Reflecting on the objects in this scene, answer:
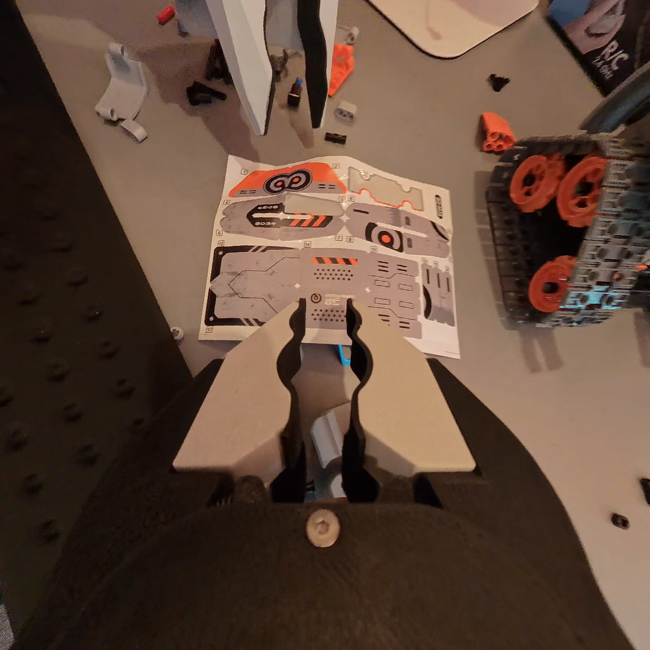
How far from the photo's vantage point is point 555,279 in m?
0.180

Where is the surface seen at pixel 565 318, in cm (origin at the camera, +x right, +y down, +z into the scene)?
(14.2, -0.4, 16.9)

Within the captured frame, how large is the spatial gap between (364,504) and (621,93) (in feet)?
0.838

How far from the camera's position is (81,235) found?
160mm

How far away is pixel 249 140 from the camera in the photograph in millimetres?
212

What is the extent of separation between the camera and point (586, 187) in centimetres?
16.6

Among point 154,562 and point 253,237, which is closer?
point 154,562

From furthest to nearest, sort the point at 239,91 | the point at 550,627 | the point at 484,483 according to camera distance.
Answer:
the point at 239,91
the point at 484,483
the point at 550,627

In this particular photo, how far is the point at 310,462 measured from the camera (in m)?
0.159

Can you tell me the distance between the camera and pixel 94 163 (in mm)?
192

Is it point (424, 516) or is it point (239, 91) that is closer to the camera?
point (424, 516)

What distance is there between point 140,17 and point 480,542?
37.1 cm

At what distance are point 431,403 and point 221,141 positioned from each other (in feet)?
0.741

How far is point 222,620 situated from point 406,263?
0.179 metres

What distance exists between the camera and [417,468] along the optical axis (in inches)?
2.44

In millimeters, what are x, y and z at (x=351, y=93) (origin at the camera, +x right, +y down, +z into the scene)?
(22, -186, 235)

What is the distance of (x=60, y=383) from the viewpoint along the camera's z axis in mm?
137

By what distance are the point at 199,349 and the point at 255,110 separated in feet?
0.440

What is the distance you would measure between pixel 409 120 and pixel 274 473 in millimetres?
272

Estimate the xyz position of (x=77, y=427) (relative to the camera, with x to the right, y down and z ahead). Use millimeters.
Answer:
(-115, 48, 134)

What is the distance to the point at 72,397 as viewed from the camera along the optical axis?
137mm

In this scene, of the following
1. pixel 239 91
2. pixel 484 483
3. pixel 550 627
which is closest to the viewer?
pixel 550 627
